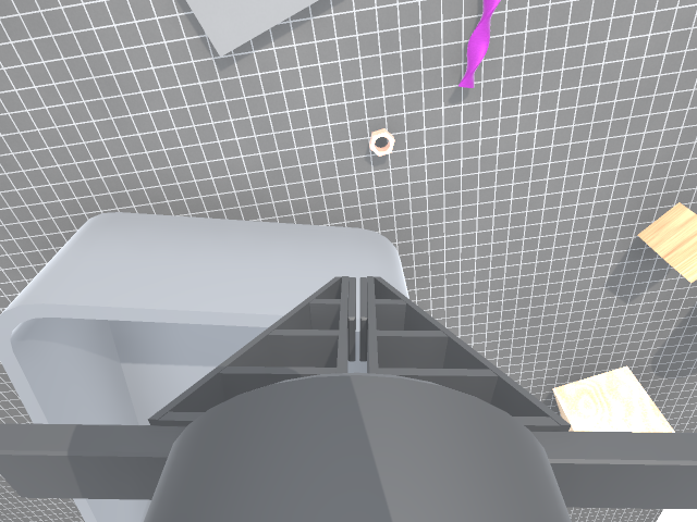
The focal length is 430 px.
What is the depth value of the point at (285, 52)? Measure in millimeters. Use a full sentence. The distance between the camera and the point at (285, 52) comes out to 169 mm.
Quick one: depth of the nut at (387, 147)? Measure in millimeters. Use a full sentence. The image puts the nut at (387, 147) at a depth of 189 mm.
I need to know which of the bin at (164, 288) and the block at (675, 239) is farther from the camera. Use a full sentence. Seen from the camera, of the bin at (164, 288) and the block at (675, 239) the further one is the block.
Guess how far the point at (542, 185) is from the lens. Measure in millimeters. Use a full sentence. The image puts the point at (542, 185) at a depth of 205 mm.
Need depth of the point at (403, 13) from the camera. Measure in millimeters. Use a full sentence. The distance between the camera and the point at (403, 13) comes out to 162 mm.
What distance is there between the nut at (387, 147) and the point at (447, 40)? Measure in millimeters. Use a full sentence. A straight line from the nut at (387, 147) to the point at (447, 40) would be 47 mm long.
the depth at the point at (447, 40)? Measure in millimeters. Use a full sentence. The point at (447, 40) appears at a camera distance of 168 mm.
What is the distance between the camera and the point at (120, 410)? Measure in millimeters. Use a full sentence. Seen from the camera, the point at (120, 410) lies at a depth of 264 mm.
